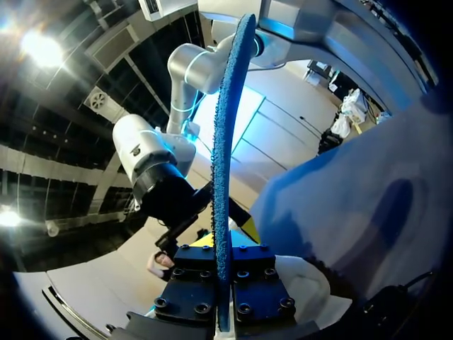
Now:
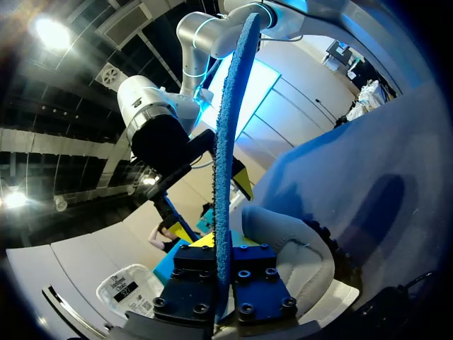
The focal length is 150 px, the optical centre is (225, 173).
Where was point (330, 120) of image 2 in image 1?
[316, 135]
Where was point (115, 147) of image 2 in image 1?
[104, 173]
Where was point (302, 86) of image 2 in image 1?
[286, 105]
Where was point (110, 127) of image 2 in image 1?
[98, 153]
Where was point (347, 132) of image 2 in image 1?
[336, 159]
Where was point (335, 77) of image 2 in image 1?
[317, 91]
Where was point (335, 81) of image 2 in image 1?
[317, 95]
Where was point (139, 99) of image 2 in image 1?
[138, 146]
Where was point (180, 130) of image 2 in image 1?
[187, 186]
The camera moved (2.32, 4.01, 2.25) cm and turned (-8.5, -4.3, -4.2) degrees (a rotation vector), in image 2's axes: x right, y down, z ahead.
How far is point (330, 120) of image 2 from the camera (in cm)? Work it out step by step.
Match in image 1: (316, 135)
Lens distortion: too large to triangulate
Depth ≈ 183.5 cm
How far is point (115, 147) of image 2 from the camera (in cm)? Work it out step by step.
Match in image 1: (104, 173)
Lens distortion: too large to triangulate
Depth ≈ 421.5 cm
